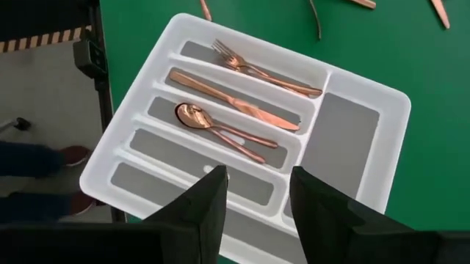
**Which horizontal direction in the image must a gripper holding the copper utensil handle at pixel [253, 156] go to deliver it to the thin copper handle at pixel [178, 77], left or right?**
left

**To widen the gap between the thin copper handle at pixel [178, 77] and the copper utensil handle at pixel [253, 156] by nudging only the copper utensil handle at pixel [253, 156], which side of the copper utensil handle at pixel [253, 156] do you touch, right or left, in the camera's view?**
left

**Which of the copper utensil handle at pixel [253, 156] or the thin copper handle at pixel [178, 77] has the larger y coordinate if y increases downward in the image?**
the copper utensil handle

